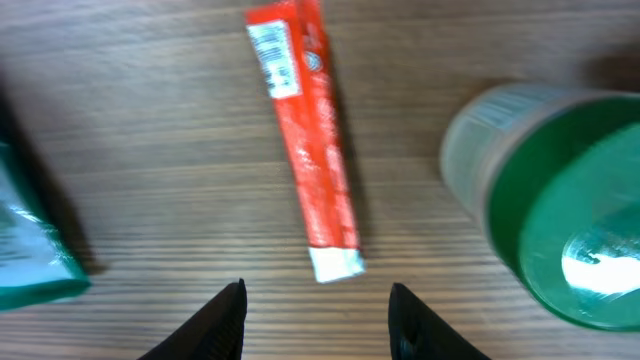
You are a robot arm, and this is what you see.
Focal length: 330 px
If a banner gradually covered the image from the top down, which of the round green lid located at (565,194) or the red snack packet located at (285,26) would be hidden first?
The red snack packet.
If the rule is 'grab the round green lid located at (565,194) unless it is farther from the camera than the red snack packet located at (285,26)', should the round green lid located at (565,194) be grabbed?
Yes.
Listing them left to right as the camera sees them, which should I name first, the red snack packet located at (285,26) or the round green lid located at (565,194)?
The red snack packet.
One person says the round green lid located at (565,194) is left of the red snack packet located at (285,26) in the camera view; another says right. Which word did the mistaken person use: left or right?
Left.
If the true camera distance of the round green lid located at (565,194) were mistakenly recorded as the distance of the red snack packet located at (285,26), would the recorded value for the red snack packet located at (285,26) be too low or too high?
Too low.
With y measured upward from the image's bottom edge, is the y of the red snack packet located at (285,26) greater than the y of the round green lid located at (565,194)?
Yes.
